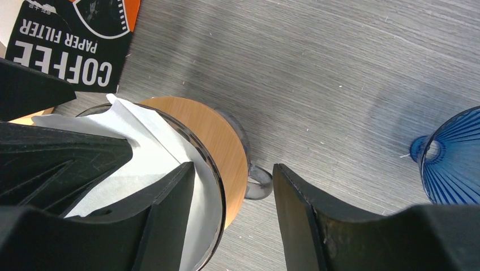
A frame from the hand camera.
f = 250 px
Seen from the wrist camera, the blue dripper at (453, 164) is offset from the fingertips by 209 millimeters to the right.
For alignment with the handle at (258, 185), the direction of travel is right.
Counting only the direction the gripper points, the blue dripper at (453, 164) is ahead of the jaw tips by 46 millimeters.
